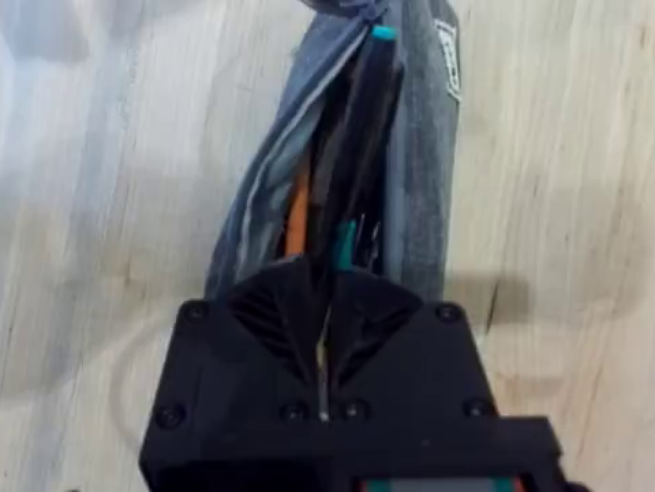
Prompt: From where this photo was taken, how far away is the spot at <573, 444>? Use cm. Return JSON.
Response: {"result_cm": 28.6}

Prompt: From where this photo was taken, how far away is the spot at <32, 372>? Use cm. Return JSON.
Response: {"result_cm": 29.1}

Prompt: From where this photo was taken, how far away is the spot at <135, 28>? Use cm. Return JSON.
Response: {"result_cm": 28.8}

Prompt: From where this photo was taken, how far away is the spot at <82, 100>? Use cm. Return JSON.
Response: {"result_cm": 28.9}

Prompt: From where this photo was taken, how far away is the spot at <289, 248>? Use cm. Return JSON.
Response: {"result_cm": 20.0}

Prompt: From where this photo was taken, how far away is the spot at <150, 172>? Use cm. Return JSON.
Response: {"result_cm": 28.8}

